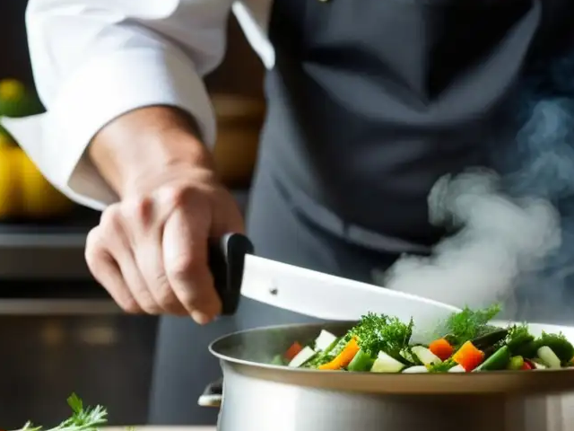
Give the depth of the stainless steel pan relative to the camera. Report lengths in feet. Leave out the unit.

3.7

